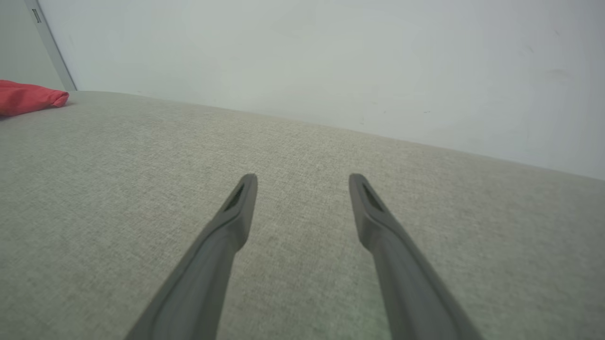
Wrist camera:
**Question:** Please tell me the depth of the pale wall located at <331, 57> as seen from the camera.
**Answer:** The estimated depth of the pale wall located at <331, 57> from the camera is 0.429 m.

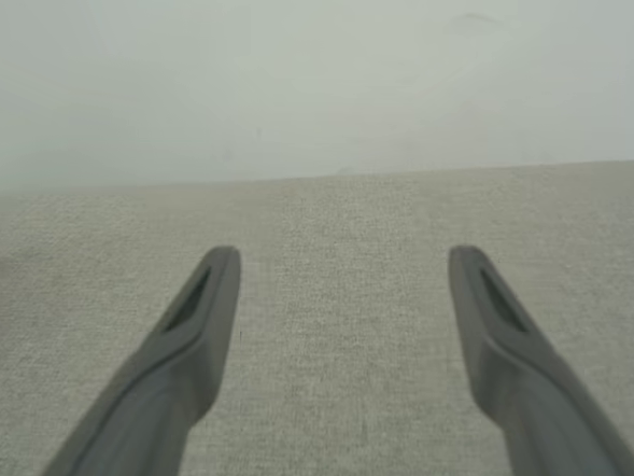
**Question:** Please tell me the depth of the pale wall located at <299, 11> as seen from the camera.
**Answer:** The estimated depth of the pale wall located at <299, 11> from the camera is 0.516 m.

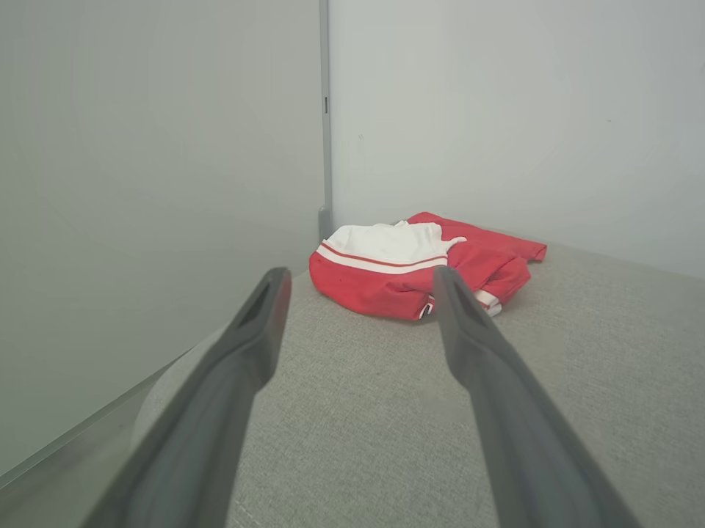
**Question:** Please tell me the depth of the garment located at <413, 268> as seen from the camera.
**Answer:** The estimated depth of the garment located at <413, 268> from the camera is 0.356 m.

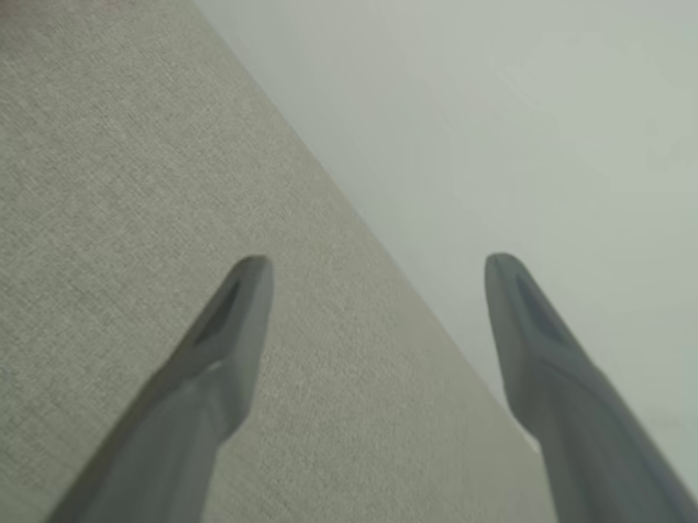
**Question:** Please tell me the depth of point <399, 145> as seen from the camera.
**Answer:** The estimated depth of point <399, 145> from the camera is 0.645 m.

